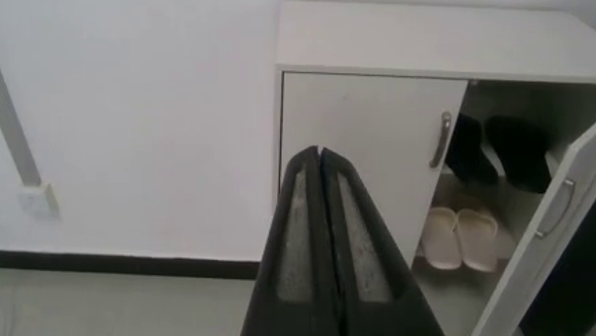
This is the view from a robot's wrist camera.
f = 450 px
Are the camera and the cream slippers seen at 460,238 separated by more than 200 centimetres? Answer yes or no.
=> No.
the depth at the black slippers seen at 498,148 in centimeters? Round it. Spell it out.
=> Seventy-six centimetres.
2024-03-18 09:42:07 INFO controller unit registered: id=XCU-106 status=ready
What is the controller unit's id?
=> XCU-106
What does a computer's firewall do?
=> It monitors network traffic and blocks connections that aren't allowed.
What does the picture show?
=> A gripper points toward a white cabinet with one door open and footwear inside, next to a white wall.
Report the depth difference of the spot at pixel 246,212 with respect to the spot at pixel 535,191. Give it in centimeters. Round it. Spell it out.
=> Thirty-three centimetres.
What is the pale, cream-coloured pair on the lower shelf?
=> A pair of slippers
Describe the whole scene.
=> A white cabinet stands against a white wall with a dark baseboard and a pale floor. Its right door is open, showing dark footwear on an upper shelf and cream slippers below. The dark fingers of a gripper reach up from the bottom of the view.
